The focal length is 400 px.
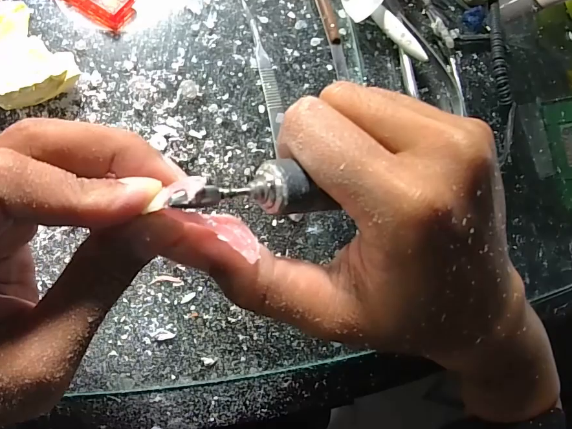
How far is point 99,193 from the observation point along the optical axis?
8.8cm

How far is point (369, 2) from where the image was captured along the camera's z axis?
9.12 inches

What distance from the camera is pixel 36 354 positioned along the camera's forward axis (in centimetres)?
8.4

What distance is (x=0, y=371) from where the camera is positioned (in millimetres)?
80

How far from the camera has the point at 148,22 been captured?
0.204 metres

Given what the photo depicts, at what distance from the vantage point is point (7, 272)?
115 mm

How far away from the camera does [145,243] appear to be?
0.334 ft

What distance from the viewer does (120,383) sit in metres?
0.198
